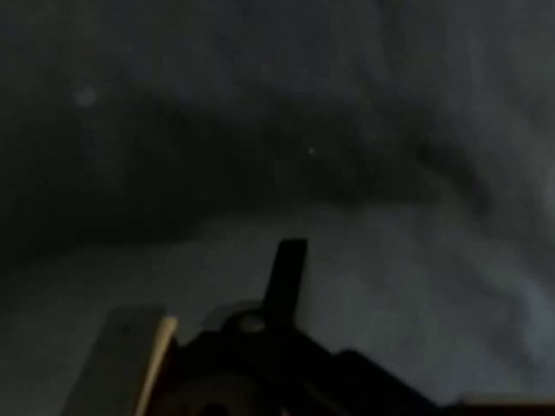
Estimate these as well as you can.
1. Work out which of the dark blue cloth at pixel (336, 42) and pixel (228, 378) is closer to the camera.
Pixel (228, 378).
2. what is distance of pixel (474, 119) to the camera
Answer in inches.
Approximately 7.3 inches.
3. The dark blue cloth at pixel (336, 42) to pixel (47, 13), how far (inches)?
Approximately 2.9 inches.
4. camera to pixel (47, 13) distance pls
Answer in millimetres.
Approximately 168 millimetres.
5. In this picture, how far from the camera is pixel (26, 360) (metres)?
Approximately 0.207 metres.
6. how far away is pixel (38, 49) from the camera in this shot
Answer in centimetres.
Approximately 17.3 centimetres.
